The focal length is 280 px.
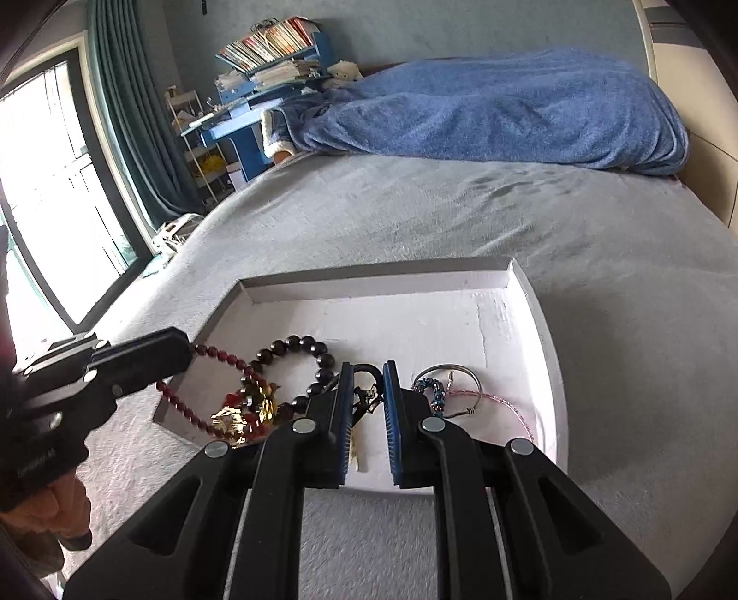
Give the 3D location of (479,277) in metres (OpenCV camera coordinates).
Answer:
(0.103, -0.023, 0.245)

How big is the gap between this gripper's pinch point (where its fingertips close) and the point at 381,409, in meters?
0.073

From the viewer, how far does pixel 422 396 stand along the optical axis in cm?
9.6

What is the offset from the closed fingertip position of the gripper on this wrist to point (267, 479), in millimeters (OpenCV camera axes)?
(-24, 5, -74)

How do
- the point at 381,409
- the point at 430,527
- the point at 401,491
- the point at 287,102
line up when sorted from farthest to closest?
the point at 287,102, the point at 381,409, the point at 401,491, the point at 430,527

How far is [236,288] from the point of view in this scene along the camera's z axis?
30.0cm

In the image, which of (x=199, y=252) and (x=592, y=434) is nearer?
(x=592, y=434)

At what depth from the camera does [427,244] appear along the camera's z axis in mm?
345

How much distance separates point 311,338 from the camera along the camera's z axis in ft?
0.800

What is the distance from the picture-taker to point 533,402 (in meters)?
0.161

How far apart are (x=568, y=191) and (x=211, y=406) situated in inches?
24.45

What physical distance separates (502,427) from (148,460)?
0.304 meters

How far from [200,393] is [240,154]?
1806 millimetres

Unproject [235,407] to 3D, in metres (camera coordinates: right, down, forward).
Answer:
(-0.105, 0.084, 0.201)

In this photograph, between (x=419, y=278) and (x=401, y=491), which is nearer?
(x=401, y=491)

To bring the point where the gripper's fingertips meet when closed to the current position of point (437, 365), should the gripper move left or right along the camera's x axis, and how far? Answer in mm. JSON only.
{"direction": "right", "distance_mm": 53}

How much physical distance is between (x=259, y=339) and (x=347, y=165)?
0.618 m

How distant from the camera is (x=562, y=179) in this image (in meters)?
0.448

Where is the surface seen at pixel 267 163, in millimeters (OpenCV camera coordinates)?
(-677, -960, 1701)

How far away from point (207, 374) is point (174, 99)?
2195mm

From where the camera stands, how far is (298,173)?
2.360 feet

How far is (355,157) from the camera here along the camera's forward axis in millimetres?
788

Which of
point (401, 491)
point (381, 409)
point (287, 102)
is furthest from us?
point (287, 102)

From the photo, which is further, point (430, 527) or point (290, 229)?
point (290, 229)

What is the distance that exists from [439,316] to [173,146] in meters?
2.135

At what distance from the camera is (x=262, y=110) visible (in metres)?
1.090

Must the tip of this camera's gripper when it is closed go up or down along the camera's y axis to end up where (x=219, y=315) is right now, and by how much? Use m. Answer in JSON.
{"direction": "up", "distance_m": 0.023}
